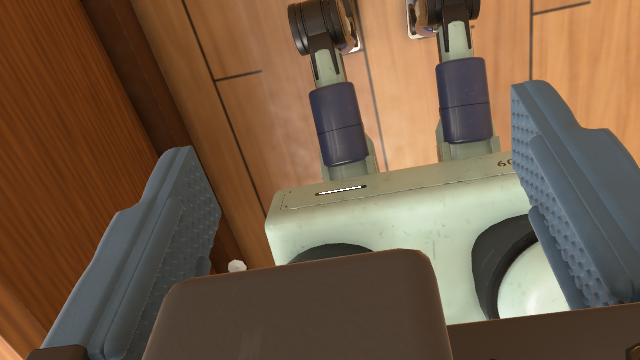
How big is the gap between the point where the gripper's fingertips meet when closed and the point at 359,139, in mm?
608

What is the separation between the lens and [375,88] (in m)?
1.293

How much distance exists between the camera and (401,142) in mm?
1386

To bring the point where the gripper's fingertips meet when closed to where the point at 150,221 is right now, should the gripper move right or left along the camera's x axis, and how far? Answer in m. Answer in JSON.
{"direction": "left", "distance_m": 0.053}

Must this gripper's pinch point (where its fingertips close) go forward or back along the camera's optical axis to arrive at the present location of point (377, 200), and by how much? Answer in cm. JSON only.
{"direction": "forward", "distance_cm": 44.0}

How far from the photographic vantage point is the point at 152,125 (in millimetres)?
1273

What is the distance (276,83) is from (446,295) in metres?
0.844

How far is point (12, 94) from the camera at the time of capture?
85.0 centimetres

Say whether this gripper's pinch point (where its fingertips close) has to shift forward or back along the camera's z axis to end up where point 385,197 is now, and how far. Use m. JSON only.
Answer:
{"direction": "forward", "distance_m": 0.442}

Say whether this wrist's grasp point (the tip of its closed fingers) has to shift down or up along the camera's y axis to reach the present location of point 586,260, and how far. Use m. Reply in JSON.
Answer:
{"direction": "down", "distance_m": 0.024}

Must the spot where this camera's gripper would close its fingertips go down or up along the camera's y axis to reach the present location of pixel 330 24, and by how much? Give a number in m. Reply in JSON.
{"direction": "up", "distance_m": 0.227}

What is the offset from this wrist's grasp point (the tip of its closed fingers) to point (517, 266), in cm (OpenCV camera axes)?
(20.0, 10.0, 38.2)

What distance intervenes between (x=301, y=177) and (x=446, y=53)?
773mm

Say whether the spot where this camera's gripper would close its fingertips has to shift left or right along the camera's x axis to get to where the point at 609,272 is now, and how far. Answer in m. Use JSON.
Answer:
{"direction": "right", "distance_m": 0.039}

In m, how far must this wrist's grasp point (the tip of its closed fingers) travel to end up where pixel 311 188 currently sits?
0.506

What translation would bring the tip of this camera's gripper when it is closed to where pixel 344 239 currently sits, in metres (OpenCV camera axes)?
(0.020, 0.080, 0.453)

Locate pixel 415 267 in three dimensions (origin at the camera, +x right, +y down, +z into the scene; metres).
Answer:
(0.010, 0.009, 0.053)

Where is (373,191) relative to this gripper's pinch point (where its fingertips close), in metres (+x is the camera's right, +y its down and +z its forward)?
(0.055, 0.022, 0.459)

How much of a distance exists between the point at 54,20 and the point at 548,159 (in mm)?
1095

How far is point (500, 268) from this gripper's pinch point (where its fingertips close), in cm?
45.3
